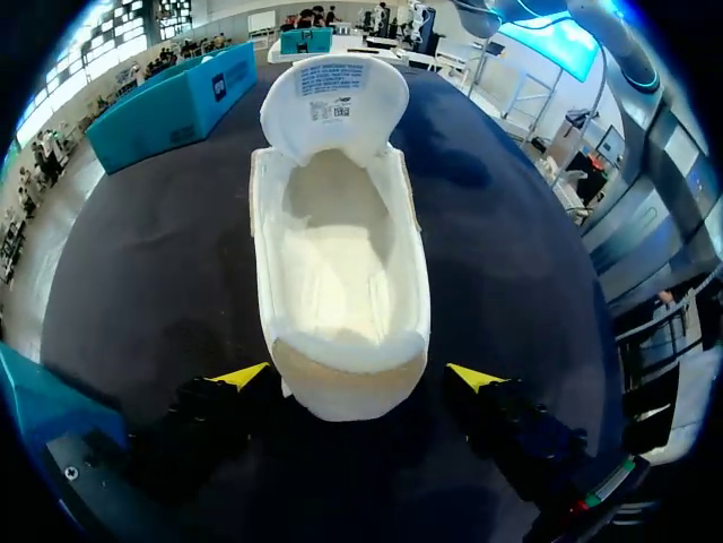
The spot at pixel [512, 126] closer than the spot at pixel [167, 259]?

No.

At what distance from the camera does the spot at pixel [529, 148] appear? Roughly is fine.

Looks like 2128 millimeters.

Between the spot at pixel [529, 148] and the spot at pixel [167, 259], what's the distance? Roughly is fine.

Roughly 3443 millimeters in a straight line.

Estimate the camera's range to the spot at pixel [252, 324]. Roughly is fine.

The camera is 176 millimeters from the spot at pixel [252, 324].

